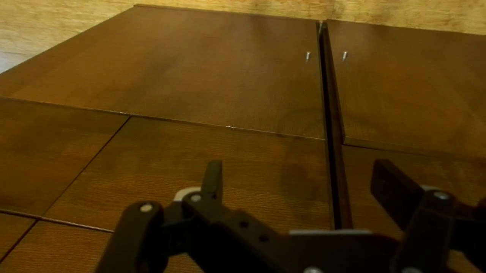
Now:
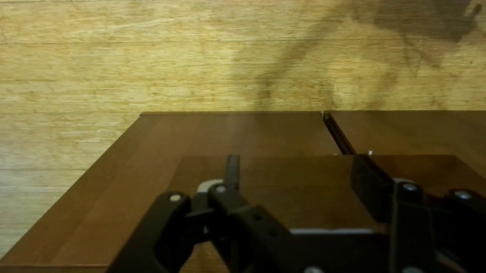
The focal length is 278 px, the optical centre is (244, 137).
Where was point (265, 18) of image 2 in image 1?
out of view
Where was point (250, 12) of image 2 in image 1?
out of view
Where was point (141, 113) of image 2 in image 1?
[135, 5]
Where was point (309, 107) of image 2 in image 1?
[307, 14]
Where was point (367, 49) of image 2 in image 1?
out of view
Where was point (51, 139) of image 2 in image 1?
[54, 26]
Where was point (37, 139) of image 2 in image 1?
[42, 25]
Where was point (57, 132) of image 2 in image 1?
[59, 19]
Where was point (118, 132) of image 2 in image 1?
hidden
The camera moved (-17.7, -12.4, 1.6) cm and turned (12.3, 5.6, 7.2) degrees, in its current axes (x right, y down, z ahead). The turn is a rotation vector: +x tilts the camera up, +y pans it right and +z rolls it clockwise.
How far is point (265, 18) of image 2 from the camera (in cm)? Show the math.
Match in image 1: out of view, so can't triangulate
Depth ≈ 98.0 cm
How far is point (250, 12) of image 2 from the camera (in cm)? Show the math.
Match in image 1: out of view, so can't triangulate
Depth ≈ 97.4 cm
